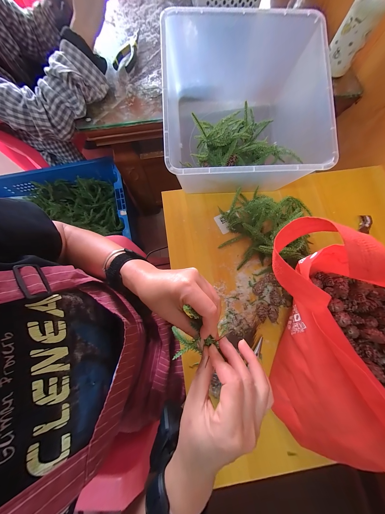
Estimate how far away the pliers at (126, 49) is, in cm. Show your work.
Edge pixels: (139, 30), (116, 71)
Real size across the view ≈ 13.2 cm
Apparent size = √((139 − 116)² + (71 − 30)²) = 47 px
Focal length ≈ 170 px
Distance = focal length × real size / apparent size = 170 × 13.2 / 47 = 47.7 cm
